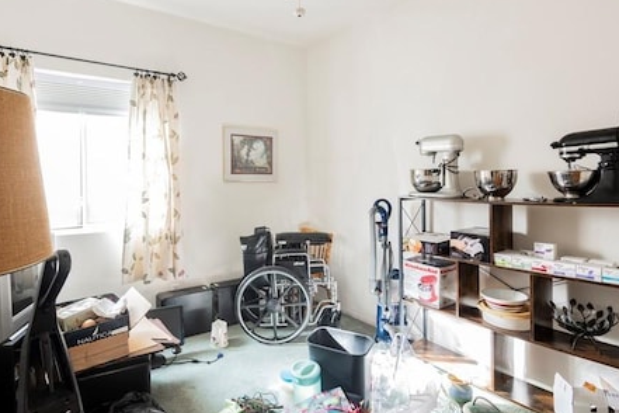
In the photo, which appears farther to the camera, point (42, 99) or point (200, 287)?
point (200, 287)

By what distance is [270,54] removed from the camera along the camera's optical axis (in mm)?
3514

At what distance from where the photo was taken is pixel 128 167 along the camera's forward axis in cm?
262

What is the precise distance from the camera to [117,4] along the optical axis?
249cm

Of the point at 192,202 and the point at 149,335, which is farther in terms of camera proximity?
the point at 192,202

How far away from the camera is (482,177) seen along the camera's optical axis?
7.28ft

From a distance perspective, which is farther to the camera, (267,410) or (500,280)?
(500,280)

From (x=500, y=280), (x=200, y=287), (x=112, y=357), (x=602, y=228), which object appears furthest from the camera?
(x=200, y=287)

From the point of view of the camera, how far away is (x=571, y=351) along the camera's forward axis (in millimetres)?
2008

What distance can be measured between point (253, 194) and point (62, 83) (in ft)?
6.52

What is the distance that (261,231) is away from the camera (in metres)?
3.09

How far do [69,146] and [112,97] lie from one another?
1.82ft

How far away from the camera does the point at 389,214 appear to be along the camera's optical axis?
285 centimetres

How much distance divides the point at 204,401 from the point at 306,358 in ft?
2.81

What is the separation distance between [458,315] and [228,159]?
2317mm

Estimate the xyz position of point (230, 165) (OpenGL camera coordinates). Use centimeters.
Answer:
(-83, 43, -331)

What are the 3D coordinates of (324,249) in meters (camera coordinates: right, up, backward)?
(0.11, -0.40, -3.30)

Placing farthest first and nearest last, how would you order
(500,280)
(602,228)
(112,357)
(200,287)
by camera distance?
(200,287), (500,280), (602,228), (112,357)

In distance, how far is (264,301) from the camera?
9.71 ft

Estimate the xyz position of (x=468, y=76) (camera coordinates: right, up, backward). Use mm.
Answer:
(1126, 964, -2567)

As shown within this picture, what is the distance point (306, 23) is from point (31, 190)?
3191 mm

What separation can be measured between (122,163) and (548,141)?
3.14m

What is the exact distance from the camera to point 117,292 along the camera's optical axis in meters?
2.71
